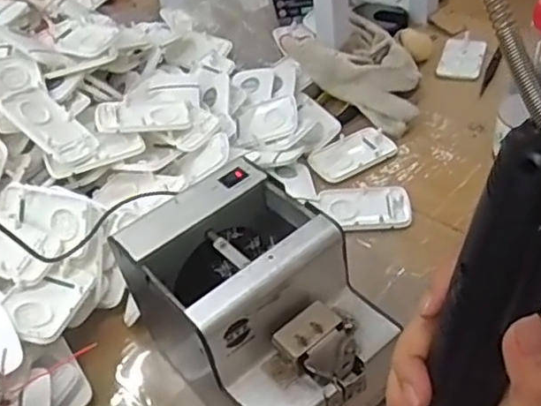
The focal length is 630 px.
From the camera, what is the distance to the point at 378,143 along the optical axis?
723 millimetres

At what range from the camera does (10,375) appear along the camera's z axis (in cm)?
47.4

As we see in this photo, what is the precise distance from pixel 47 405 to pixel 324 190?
34.4 cm

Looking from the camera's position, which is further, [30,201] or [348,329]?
[30,201]

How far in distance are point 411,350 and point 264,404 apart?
0.15 m

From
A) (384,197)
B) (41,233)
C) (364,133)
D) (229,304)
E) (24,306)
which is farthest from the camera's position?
(364,133)

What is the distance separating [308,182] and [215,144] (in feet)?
0.36

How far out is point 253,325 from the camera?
0.42 meters

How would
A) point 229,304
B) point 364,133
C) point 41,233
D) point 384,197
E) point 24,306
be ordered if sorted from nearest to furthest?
point 229,304 < point 24,306 < point 41,233 < point 384,197 < point 364,133

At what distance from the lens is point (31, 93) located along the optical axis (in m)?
0.67

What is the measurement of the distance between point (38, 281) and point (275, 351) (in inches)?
9.28

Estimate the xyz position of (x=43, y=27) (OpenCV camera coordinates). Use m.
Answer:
(-0.276, -0.214, 0.780)

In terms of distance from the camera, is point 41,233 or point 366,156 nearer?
point 41,233

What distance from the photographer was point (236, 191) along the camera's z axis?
0.48 metres

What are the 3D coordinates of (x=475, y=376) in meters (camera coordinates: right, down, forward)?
(0.093, 0.079, 0.280)

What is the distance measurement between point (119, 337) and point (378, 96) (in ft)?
1.31

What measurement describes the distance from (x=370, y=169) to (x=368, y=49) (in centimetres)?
21.5

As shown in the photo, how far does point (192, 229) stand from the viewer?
46.6cm

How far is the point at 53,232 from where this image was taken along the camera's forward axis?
58.0cm

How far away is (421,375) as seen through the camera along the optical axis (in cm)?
28.9

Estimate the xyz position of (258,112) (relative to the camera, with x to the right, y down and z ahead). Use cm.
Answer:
(-1.4, -11.0, 76.6)

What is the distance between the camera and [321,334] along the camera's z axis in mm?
427
